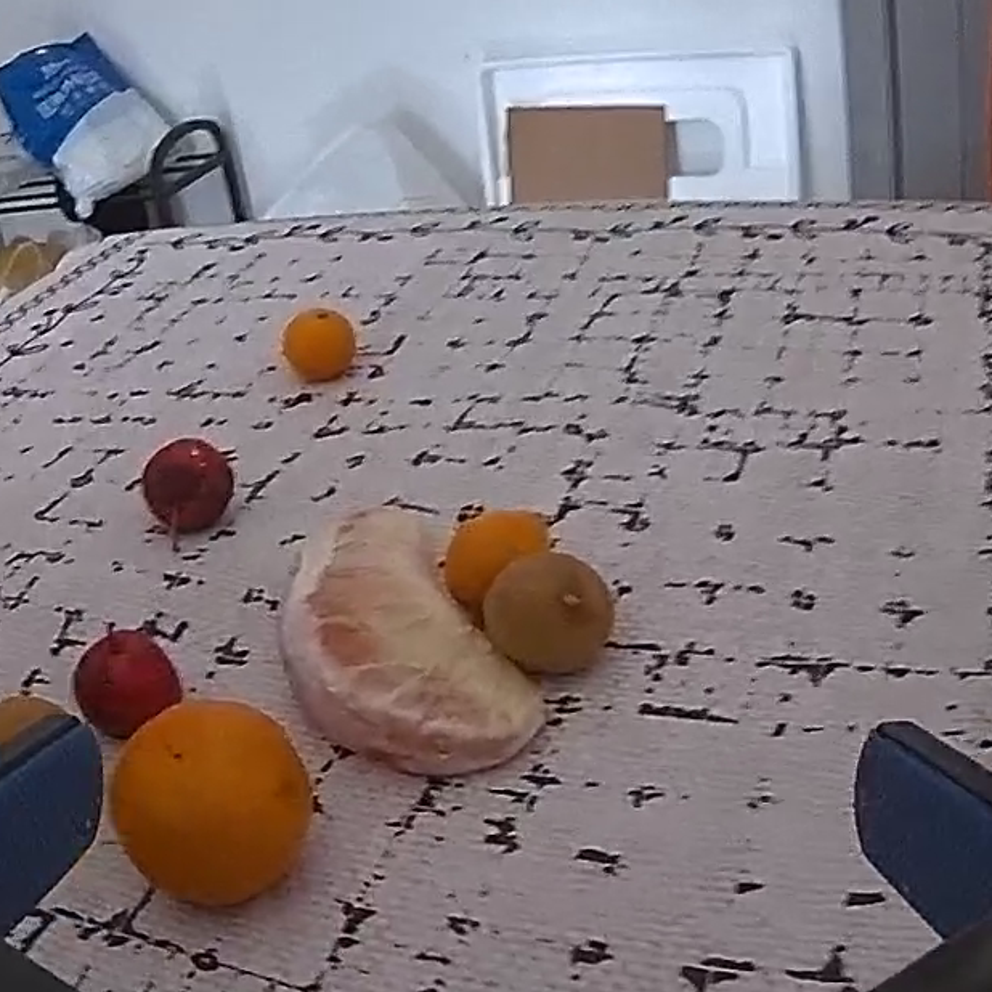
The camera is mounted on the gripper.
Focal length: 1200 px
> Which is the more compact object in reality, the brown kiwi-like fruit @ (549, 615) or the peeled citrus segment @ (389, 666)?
The brown kiwi-like fruit.
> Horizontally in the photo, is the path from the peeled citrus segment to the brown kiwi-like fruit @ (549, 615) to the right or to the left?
Right.
